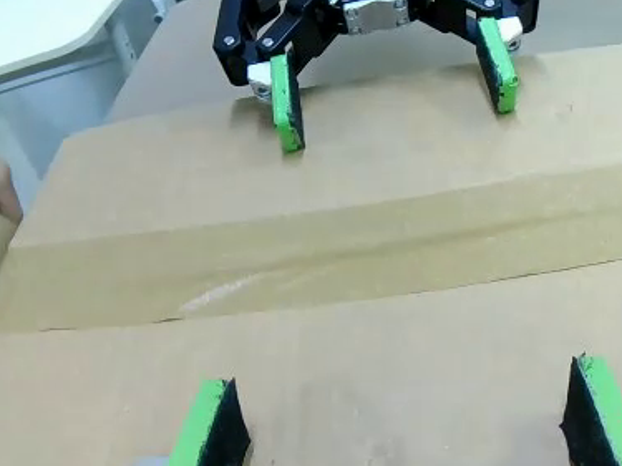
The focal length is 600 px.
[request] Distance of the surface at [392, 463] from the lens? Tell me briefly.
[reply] Around 13.7 cm.
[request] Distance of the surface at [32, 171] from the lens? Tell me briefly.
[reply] Around 166.5 cm.
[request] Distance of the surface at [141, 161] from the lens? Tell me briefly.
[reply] Around 28.0 cm.
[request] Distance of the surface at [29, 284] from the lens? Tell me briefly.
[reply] Around 23.2 cm.
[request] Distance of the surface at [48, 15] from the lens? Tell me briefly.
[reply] Around 88.4 cm.
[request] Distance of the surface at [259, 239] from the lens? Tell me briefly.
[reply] Around 22.2 cm.
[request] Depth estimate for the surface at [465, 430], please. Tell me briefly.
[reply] Maybe 13.9 cm.
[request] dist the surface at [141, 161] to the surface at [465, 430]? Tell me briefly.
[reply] Estimated: 20.2 cm.
